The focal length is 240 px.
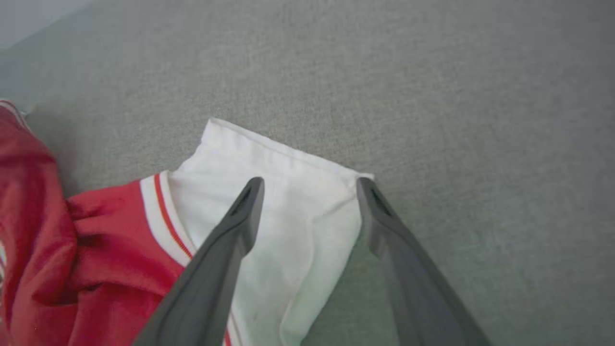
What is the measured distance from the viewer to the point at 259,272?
12.0 cm

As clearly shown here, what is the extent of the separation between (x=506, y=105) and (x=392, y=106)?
0.210 ft

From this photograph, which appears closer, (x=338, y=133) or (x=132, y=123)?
(x=338, y=133)

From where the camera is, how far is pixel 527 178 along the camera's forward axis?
4.63 inches

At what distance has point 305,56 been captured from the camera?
167mm

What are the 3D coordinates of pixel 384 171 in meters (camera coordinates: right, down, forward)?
(0.044, 0.001, 0.132)

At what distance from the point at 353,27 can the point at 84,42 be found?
0.29 m

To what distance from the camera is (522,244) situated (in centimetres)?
10.9

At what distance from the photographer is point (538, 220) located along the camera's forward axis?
4.37 inches

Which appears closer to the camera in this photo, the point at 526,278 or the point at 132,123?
the point at 526,278

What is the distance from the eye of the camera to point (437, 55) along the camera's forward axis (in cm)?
15.0

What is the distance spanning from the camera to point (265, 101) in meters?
0.16

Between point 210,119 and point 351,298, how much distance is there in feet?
0.46

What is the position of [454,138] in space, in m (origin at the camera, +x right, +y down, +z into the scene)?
(0.084, -0.018, 0.131)

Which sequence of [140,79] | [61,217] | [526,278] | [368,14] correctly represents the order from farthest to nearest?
[140,79]
[368,14]
[61,217]
[526,278]

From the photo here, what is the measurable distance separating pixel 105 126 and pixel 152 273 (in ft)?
0.44

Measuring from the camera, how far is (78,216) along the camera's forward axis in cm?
14.4
